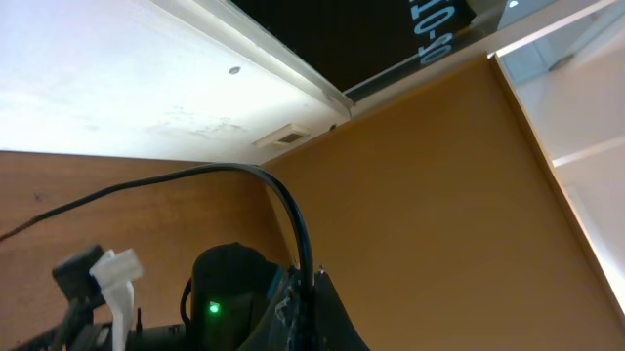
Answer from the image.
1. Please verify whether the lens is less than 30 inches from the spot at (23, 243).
yes
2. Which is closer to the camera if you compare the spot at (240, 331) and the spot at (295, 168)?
the spot at (240, 331)
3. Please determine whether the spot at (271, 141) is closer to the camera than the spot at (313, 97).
no
